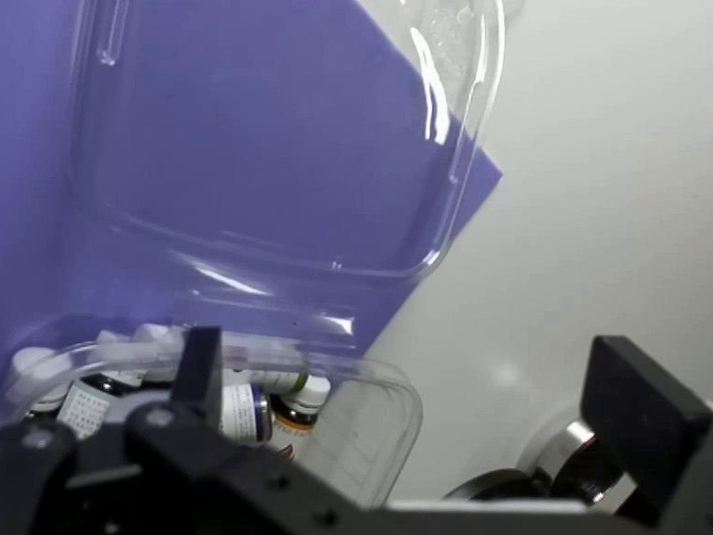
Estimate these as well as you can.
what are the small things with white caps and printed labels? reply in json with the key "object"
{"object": "bottles"}
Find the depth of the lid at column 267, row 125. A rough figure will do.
The z-distance from the camera to the lid at column 267, row 125 is 261 mm.
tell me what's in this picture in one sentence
a black gripper is over a clear plastic container of small labeled bottles, with a see-through lid lying over a purple surface and some dark, shiny items at the lower right on a white surface.
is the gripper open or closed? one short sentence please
the gripper is open.
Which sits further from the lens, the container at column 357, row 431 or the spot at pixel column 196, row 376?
Comparing how far the spot at pixel column 196, row 376 and the container at column 357, row 431 are from the camera, the farther is the container at column 357, row 431.
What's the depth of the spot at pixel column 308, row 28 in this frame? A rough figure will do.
The range from the camera to the spot at pixel column 308, row 28 is 252 mm.
